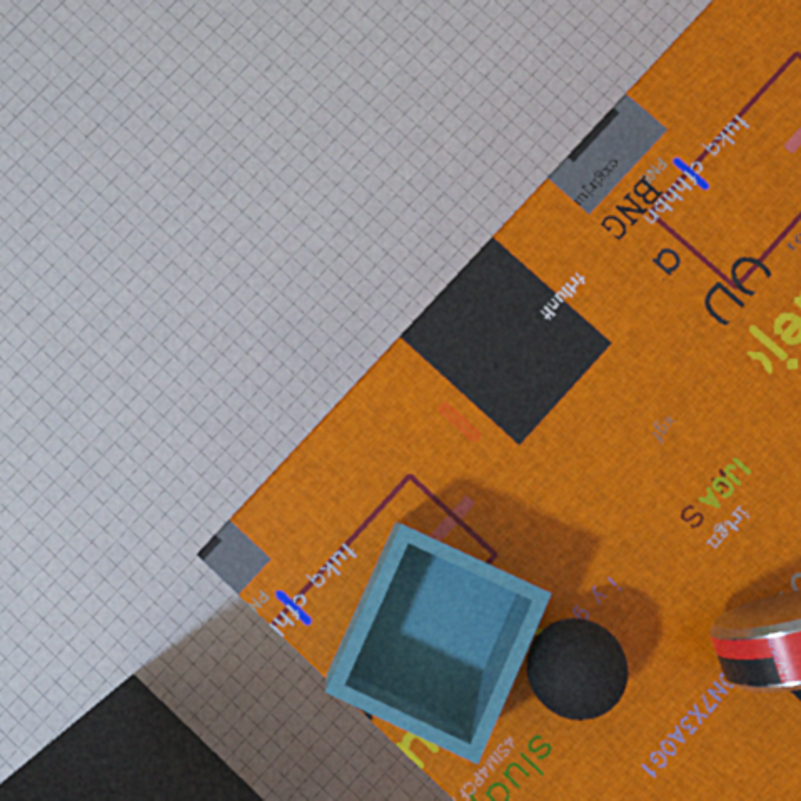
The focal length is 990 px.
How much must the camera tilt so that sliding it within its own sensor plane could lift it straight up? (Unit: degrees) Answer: 83
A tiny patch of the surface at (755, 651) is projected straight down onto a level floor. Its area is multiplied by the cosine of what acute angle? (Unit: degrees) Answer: 51
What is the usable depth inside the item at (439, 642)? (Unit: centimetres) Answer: 5
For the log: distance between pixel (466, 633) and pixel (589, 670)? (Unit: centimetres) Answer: 8
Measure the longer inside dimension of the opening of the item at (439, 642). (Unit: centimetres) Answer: 8
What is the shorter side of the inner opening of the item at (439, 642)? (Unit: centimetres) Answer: 8
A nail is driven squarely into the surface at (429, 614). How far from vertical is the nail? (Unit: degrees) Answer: 0
